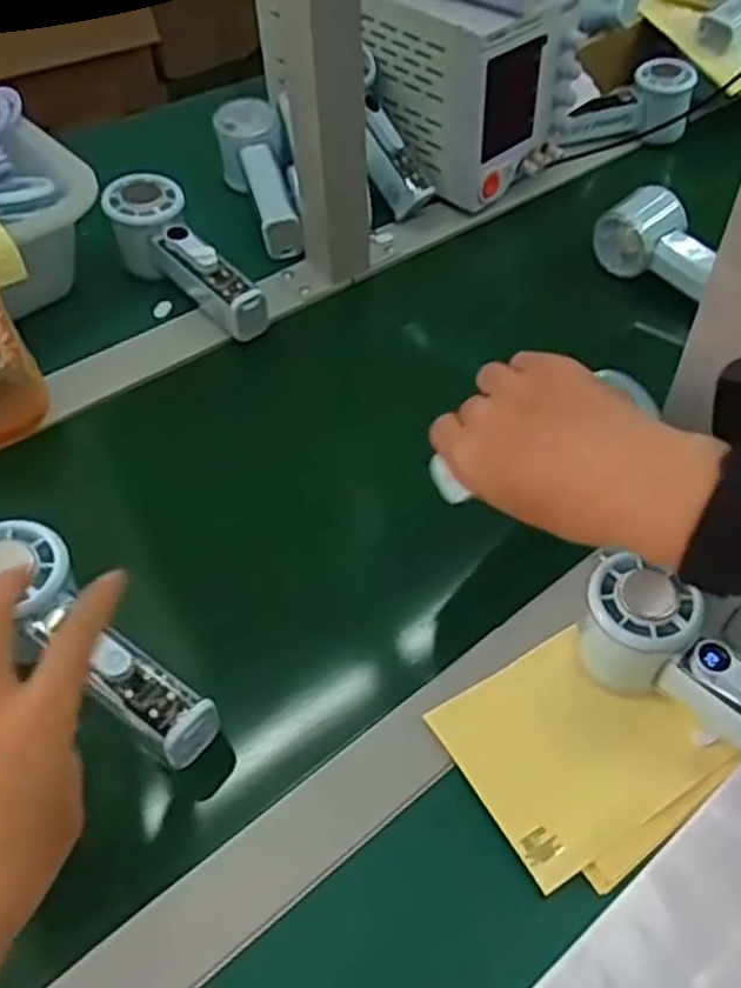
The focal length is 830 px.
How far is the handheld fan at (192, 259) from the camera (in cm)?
62.0
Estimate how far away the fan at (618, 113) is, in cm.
77.6
